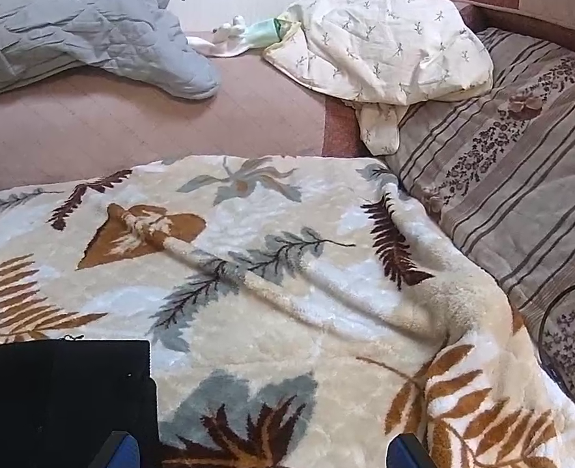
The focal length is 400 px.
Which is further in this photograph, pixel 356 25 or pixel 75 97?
pixel 356 25

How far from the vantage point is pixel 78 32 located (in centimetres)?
45.7

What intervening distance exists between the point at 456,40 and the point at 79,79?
562mm

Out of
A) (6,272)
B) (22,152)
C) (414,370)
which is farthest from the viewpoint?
(22,152)

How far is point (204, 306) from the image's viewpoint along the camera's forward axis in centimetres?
30.6

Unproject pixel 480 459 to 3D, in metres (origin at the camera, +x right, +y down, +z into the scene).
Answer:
(0.121, 0.127, 0.195)

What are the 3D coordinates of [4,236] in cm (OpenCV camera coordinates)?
(-31.1, -1.5, 36.9)

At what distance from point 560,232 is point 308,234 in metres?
0.256

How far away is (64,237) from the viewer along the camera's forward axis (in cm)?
37.5

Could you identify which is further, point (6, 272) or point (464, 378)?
point (6, 272)

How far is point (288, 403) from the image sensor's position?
0.752ft

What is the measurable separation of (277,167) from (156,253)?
0.852ft

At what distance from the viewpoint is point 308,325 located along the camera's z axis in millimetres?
293

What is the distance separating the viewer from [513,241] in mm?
377

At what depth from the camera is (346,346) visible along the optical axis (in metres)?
0.276

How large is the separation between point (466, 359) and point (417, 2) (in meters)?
0.582

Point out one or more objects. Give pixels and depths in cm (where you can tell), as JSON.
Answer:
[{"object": "grey quilt", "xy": [43, 32], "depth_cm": 43.5}, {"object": "cream cloth", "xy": [381, 45], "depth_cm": 57.8}, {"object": "pants", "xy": [4, 424]}]

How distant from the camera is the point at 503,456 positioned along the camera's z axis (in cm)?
19.5
